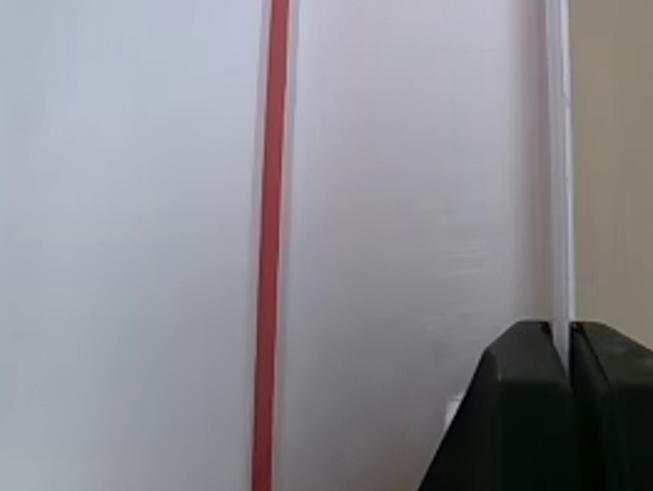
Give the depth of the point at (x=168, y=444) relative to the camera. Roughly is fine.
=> roughly 13cm
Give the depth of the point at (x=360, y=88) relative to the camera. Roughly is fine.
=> roughly 14cm
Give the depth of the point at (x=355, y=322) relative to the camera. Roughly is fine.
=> roughly 13cm
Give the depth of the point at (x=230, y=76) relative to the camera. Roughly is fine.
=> roughly 15cm
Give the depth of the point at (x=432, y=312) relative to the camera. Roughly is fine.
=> roughly 13cm
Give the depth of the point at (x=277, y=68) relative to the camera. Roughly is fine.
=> roughly 15cm
